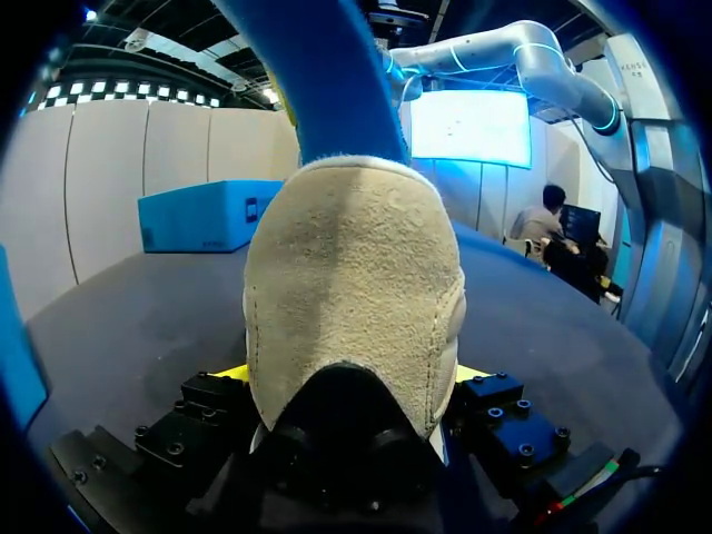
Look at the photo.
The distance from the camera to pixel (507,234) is 174.4 centimeters.
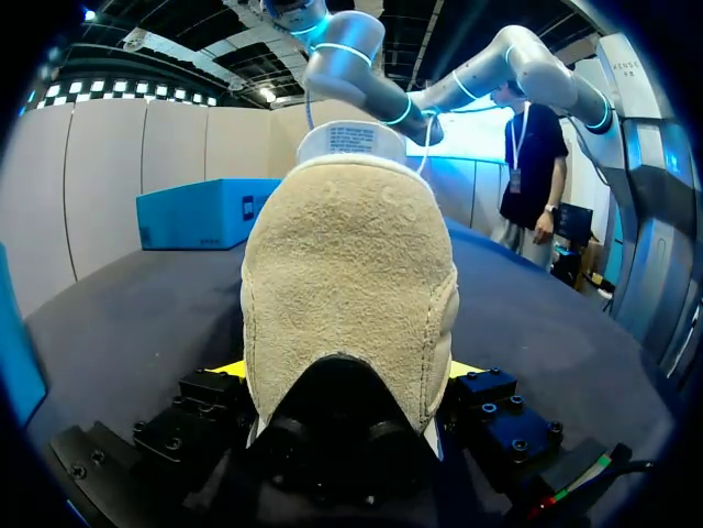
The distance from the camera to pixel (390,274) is 7.0 centimeters.
